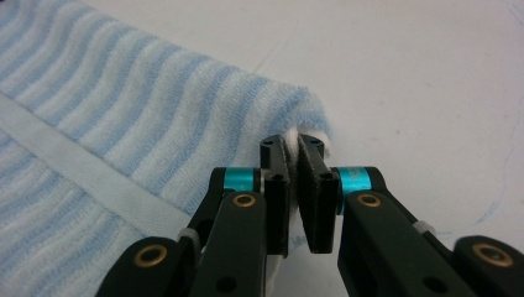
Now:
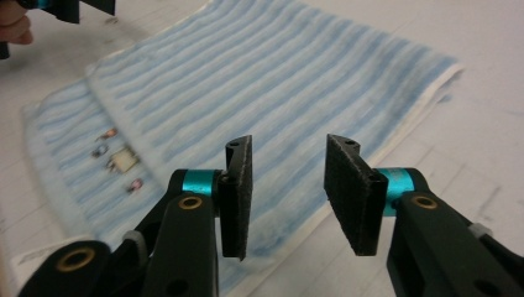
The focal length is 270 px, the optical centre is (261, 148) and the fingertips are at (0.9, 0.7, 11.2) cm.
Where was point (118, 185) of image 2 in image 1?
out of view
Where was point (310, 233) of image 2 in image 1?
out of view
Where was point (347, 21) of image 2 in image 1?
[171, 46]
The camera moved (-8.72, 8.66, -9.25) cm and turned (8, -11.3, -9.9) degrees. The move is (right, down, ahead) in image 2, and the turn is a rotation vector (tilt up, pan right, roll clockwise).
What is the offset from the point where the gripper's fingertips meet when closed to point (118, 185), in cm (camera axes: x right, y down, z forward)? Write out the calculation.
Match in image 1: out of view, so can't triangulate
Depth ≈ 18.4 cm
Right of the camera ≈ -9.9 cm
Down from the camera ≈ 2.5 cm
Offset = (right, down, depth) - fingertips = (-9.9, 2.5, 18.4) - (0.9, 0.7, 11.2) = (-10.8, 1.8, 7.2) cm
If I closed now, would that point be between the fingertips? no
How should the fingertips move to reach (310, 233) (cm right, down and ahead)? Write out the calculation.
Match in image 1: out of view, so can't triangulate
Depth ≈ 14.8 cm
Right of the camera = (x - centre x) × depth / focal length = (310 - 261) × 14.8 / 270 = 2.7 cm
Down from the camera = (y - centre y) × depth / focal length = (233 - 148) × 14.8 / 270 = 4.7 cm
Offset = (right, down, depth) - fingertips = (2.7, 4.7, 14.8) - (0.9, 0.7, 11.2) = (1.8, 4.0, 3.6) cm
If I closed now, would that point be between the fingertips? no
